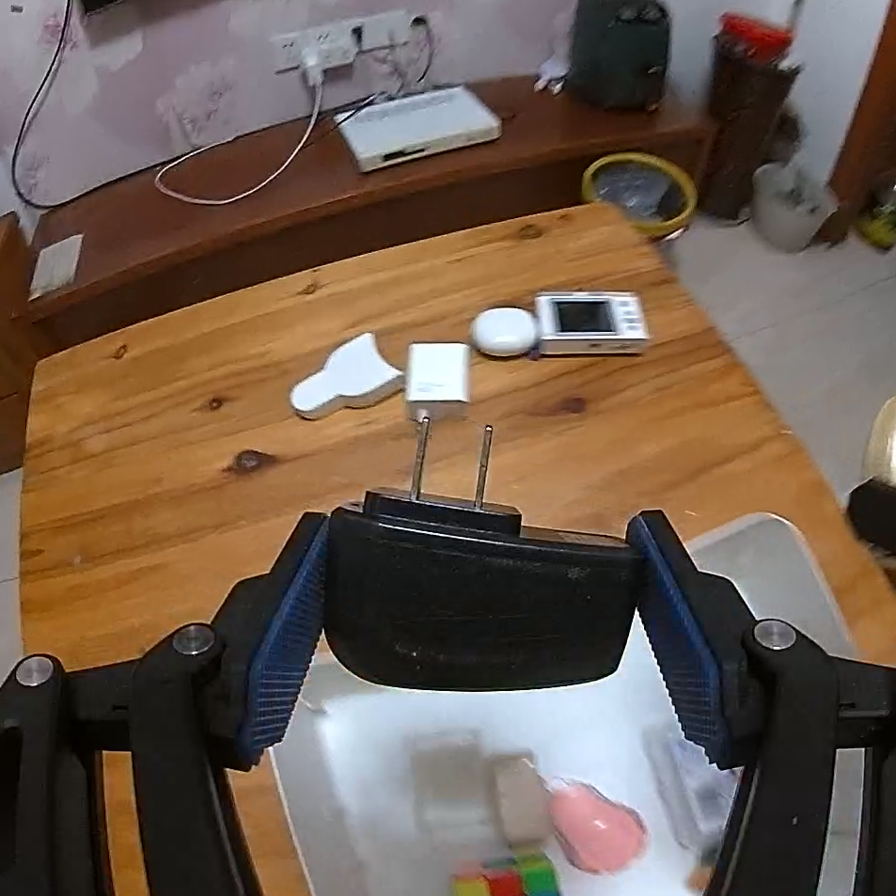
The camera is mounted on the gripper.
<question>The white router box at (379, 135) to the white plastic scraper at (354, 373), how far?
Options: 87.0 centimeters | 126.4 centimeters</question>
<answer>87.0 centimeters</answer>
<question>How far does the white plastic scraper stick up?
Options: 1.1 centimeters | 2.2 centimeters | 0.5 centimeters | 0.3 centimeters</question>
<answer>2.2 centimeters</answer>
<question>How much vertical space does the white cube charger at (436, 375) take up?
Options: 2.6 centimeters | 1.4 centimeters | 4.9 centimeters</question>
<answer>2.6 centimeters</answer>
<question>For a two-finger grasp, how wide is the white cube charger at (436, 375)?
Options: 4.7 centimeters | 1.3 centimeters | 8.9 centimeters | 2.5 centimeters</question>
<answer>4.7 centimeters</answer>
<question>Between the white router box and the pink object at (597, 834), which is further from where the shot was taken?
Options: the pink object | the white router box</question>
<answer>the white router box</answer>
